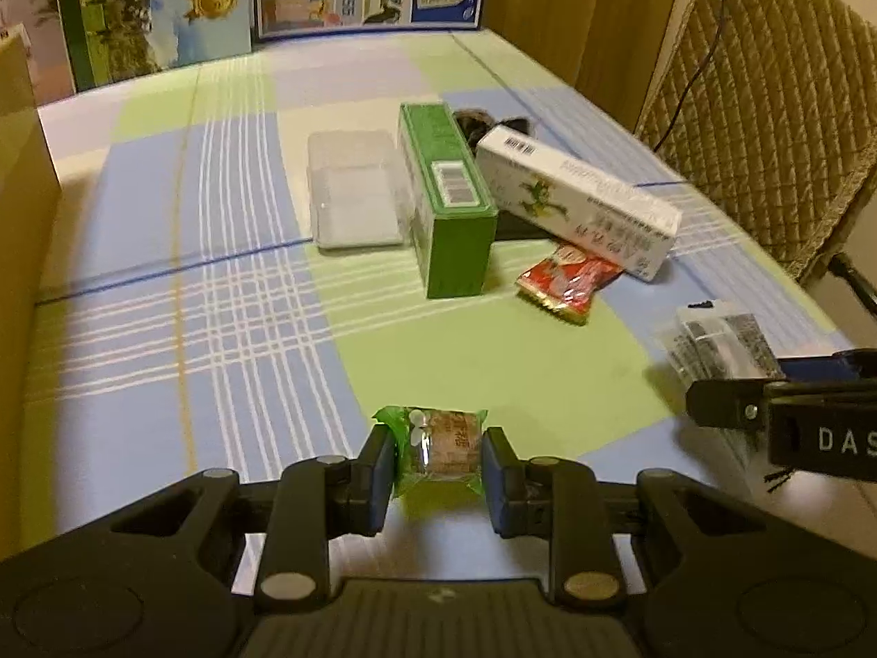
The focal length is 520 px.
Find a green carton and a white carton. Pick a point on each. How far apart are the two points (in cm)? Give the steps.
Green carton: pixel (452, 204), depth: about 23.8 cm
White carton: pixel (610, 217), depth: about 28.1 cm
Offset in the image plane: about 9.1 cm
Depth offset = 28.1 - 23.8 = 4.3 cm
Straight-line distance = sqrt(offset in the image plane^2 + depth offset^2) = sqrt(9.1^2 + 4.3^2) = 10.1 cm
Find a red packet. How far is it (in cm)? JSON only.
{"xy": [560, 283], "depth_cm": 27.0}
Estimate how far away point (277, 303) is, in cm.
25.9
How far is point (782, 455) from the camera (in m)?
0.118
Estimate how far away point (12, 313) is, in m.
0.201
